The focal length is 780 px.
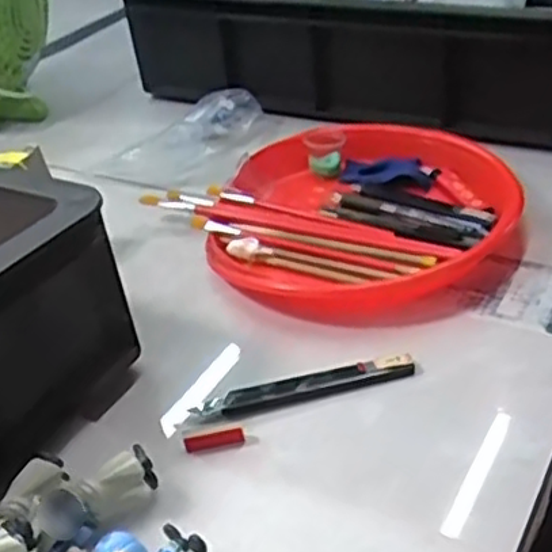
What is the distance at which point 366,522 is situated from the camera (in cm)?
39.6

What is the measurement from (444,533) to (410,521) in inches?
0.75

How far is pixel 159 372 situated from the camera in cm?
53.5

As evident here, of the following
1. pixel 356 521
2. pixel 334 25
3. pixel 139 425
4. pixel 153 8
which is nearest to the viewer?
pixel 356 521

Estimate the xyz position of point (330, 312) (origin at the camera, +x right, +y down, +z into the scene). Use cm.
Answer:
(3.7, 2.5, 52.9)

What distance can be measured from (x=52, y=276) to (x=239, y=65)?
45.4 centimetres

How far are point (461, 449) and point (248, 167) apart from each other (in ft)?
1.07

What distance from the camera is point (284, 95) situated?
0.84 metres

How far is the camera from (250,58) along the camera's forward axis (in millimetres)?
831

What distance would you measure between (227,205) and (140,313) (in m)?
0.13

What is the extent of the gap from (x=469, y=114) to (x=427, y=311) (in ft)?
1.00

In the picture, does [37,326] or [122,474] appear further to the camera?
[37,326]

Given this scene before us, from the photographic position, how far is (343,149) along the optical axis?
71.3 centimetres

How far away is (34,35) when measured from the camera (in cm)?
85.9

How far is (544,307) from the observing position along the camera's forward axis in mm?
524

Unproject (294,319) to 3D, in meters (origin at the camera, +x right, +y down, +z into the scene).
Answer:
(0.013, 0.030, 0.542)

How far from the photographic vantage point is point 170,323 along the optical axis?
1.840 ft

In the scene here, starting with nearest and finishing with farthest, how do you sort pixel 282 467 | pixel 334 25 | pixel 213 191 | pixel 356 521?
pixel 356 521
pixel 282 467
pixel 213 191
pixel 334 25

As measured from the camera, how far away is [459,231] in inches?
23.22

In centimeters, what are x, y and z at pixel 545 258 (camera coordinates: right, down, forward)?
(20.5, -1.4, 58.5)

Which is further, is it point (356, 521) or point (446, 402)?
point (446, 402)

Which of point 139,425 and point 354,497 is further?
point 139,425

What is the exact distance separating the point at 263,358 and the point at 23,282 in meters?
0.16
